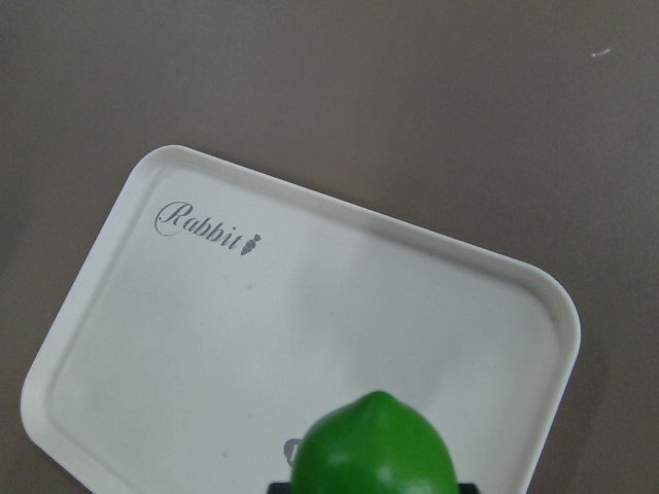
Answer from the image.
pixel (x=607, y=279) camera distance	0.24m
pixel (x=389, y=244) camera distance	0.28m
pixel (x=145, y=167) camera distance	0.35m
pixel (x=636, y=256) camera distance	0.24m
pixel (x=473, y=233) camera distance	0.27m
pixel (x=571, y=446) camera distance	0.22m
